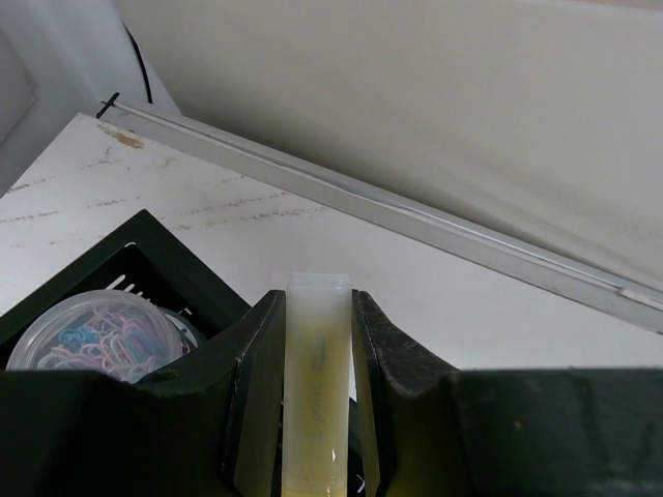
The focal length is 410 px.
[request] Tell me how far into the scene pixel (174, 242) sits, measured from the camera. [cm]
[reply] approx. 18.9 cm
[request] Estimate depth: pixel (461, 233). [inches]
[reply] approx. 14.5 in
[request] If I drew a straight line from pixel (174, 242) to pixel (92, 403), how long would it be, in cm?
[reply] approx. 16.5 cm
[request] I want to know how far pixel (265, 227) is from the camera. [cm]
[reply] approx. 34.3 cm
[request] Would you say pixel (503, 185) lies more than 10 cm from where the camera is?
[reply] yes
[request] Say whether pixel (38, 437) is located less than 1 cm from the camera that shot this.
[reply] no
